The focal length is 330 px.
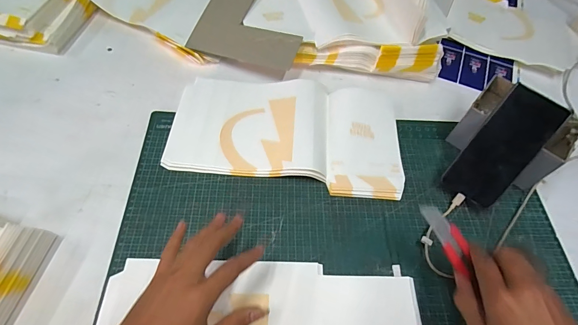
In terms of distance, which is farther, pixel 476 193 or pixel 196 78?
pixel 196 78

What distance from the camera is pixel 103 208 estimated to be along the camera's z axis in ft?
1.435

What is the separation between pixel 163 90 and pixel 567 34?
849 mm

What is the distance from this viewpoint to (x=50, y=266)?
39.8 centimetres

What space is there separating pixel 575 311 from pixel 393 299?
0.233 metres

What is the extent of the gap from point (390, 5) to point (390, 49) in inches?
5.86

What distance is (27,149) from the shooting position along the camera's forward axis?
47.5 cm

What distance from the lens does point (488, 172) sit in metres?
0.455

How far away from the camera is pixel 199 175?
0.474m

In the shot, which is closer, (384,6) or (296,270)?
(296,270)

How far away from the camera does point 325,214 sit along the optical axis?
0.454 metres

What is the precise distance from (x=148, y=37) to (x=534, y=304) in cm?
67.8

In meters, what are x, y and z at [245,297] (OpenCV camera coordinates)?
(-0.052, 0.159, 0.386)

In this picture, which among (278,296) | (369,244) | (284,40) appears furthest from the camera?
(284,40)

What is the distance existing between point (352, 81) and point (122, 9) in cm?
47.1

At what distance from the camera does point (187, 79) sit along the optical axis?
568 mm

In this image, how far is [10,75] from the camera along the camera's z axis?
0.550 metres

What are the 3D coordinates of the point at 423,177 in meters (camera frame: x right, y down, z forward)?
(0.204, 0.023, 0.497)

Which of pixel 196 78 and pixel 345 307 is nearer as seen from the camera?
pixel 345 307

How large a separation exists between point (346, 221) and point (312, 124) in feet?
0.515

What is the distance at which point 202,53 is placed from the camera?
0.594 meters

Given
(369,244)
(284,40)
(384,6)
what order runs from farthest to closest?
(384,6) > (284,40) > (369,244)

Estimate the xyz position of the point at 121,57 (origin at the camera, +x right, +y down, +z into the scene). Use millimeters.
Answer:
(-301, -187, 587)
